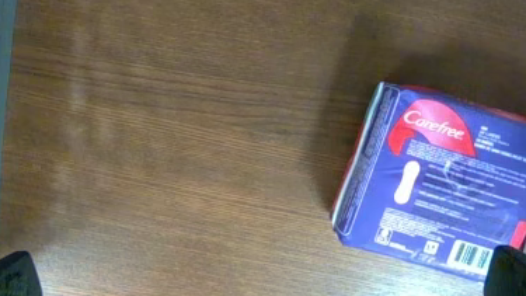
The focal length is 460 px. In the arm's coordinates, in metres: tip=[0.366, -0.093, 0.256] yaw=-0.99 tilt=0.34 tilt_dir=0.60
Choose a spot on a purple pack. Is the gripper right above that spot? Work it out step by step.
Purple pack: pixel (453, 160)
Spot straight below the gripper: (267, 117)
Error right in the picture ≈ 0.124 m
Error up in the picture ≈ -0.020 m
Picture right, in the arm's axes = (cos(yaw), sin(yaw)) = (cos(-0.99), sin(-0.99)) = (0.549, -0.836)
Picture up, in the arm's axes = (-sin(yaw), cos(yaw)) = (0.836, 0.549)
Move = error right × picture right + error up × picture up = 0.124 × (0.549, -0.836) + (-0.020) × (0.836, 0.549) = (0.051, -0.115) m
New position = tip + move = (0.366, -0.093) + (0.051, -0.115) = (0.417, -0.208) m
Distance to move = √(0.051² + (-0.115)²) = 0.126 m
Lined up (within 0.02 m)? 0.126 ≥ 0.02, so no
